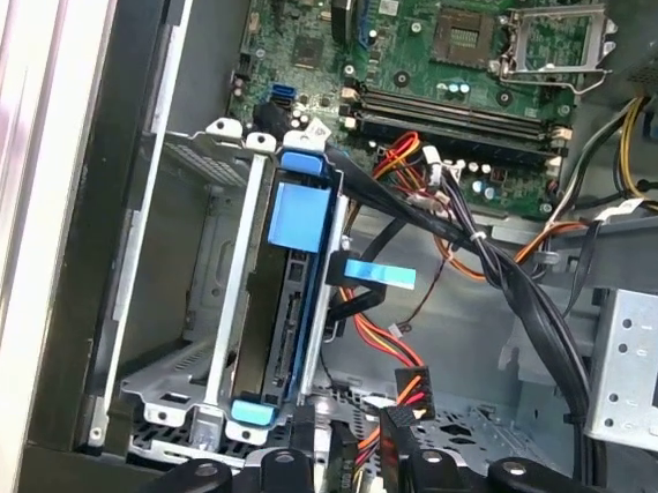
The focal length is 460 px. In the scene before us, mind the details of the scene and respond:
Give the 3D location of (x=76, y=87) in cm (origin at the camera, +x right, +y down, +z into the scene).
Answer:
(-20.0, -12.6, 35.7)

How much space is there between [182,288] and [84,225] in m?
0.143

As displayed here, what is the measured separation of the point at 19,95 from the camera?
35.7 centimetres

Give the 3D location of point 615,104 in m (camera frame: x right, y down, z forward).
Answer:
(0.209, -0.103, 0.335)

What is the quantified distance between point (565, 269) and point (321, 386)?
182 mm

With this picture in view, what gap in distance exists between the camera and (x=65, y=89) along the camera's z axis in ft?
1.172

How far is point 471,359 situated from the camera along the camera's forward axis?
0.343m

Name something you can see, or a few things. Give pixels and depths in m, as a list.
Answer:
- disk [294,316]: 0.195 m
- black plug [410,388]: 0.207 m

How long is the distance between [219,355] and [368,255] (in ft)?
0.458

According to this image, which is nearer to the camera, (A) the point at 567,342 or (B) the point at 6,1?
(A) the point at 567,342

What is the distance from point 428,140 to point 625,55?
0.430ft

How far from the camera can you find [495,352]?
0.342m

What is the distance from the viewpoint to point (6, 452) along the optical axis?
347mm

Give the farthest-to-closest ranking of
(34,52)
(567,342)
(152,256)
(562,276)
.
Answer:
(34,52), (562,276), (152,256), (567,342)

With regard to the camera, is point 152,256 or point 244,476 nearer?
point 244,476

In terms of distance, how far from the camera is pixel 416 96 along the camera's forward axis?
328mm

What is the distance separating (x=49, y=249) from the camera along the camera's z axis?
35.3 centimetres

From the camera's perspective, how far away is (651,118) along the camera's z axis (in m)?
0.338
